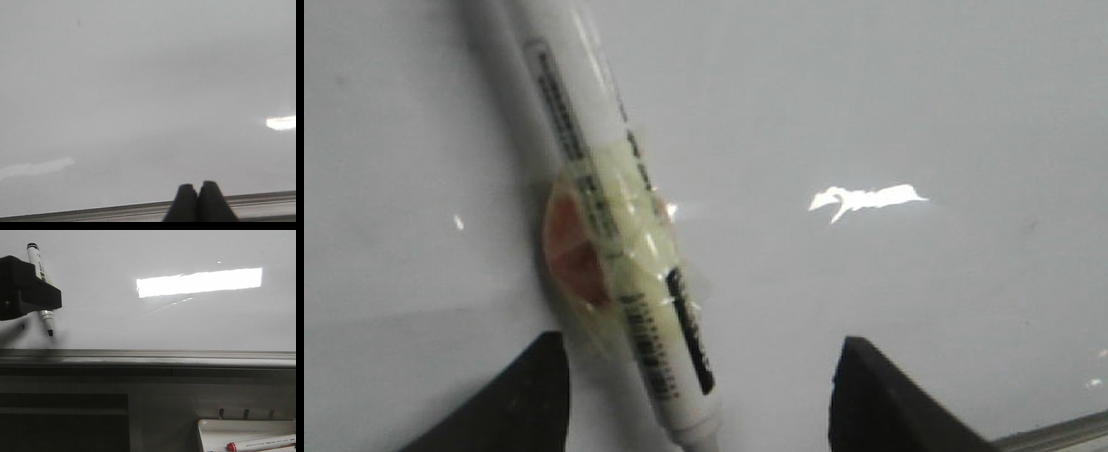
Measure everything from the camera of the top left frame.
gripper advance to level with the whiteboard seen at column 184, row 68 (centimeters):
17.7
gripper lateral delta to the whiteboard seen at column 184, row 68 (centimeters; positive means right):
-1.2
